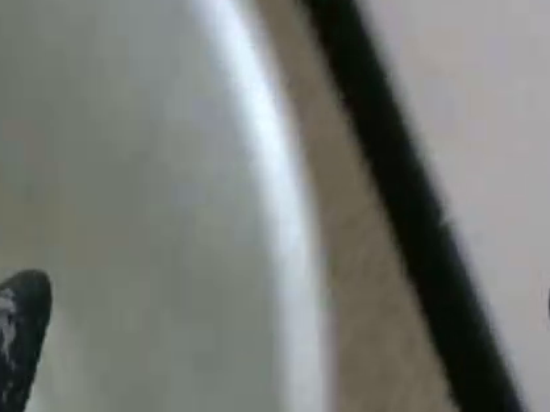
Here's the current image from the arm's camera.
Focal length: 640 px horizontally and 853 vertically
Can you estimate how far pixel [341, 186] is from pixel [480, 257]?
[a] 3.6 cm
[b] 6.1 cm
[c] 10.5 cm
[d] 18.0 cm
c
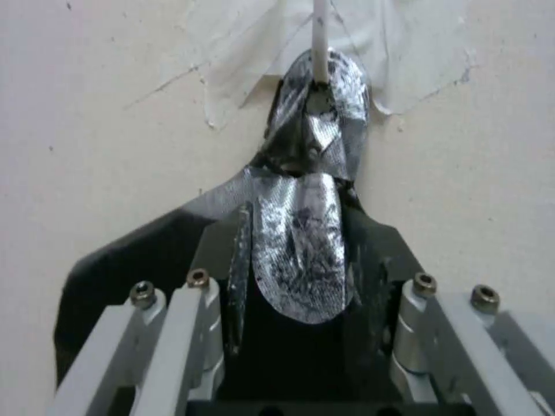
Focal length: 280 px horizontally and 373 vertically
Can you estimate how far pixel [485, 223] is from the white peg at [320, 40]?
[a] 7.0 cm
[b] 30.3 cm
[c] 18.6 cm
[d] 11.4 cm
d
